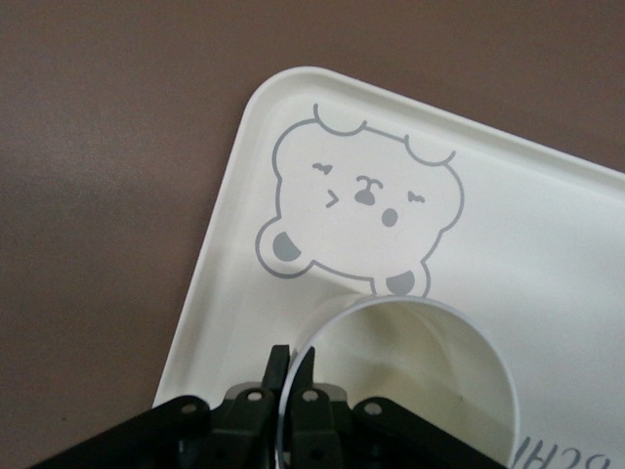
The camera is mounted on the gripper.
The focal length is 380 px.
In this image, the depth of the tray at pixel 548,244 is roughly 20.4 cm.
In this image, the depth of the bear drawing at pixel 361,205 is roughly 19.6 cm.
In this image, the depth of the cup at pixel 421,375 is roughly 18.0 cm.
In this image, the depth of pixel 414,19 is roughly 20.2 cm.
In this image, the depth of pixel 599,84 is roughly 21.0 cm.
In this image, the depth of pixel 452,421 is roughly 15.8 cm.
